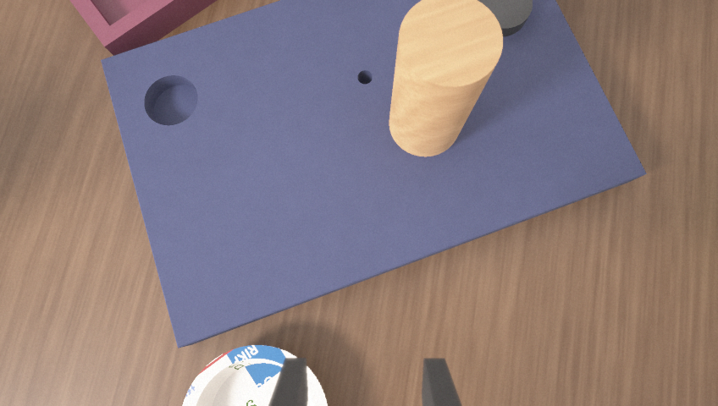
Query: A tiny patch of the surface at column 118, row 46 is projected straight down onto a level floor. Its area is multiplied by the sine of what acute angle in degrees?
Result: 0 deg
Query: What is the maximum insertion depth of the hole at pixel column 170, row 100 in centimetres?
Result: 0.9 cm
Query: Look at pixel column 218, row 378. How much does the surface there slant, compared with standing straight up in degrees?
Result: 15 deg
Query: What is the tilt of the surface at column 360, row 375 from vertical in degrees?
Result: 90 deg
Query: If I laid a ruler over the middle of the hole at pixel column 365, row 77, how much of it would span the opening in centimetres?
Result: 0.7 cm
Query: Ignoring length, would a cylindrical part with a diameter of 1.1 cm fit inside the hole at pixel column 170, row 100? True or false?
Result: true
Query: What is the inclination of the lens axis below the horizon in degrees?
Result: 78 deg
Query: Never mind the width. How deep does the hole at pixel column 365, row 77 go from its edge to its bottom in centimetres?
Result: 1.0 cm
